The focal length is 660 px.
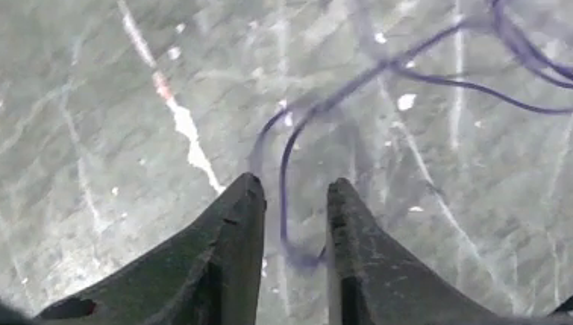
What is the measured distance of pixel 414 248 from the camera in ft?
0.93

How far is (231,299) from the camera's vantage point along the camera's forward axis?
0.09 meters

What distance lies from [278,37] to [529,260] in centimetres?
16.4

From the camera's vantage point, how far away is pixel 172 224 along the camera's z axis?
0.796 ft

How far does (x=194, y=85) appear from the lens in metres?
0.23

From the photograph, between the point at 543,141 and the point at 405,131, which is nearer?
the point at 405,131

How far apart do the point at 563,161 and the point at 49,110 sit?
8.88 inches

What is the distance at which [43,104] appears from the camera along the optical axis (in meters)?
0.22

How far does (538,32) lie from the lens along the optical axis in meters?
0.28

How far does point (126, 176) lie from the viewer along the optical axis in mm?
233

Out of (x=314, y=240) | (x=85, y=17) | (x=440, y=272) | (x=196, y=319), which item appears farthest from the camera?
(x=440, y=272)

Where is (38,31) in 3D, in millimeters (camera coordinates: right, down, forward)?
(-80, -43, 213)

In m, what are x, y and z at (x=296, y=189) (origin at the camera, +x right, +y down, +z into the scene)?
(0.004, 0.010, 0.257)

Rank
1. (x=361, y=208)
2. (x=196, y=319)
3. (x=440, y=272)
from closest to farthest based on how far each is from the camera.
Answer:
(x=196, y=319)
(x=361, y=208)
(x=440, y=272)

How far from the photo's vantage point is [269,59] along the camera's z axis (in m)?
0.24

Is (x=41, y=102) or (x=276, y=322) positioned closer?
(x=41, y=102)

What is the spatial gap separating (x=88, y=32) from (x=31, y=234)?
7.0 cm

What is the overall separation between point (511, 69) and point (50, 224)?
0.20 m

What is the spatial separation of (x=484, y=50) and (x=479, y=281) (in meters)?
0.10

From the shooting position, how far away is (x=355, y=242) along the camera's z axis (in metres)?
0.10

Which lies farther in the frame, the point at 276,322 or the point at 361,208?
the point at 276,322

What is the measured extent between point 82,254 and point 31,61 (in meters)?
0.07

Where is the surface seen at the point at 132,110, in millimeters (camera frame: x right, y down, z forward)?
(-53, -18, 229)
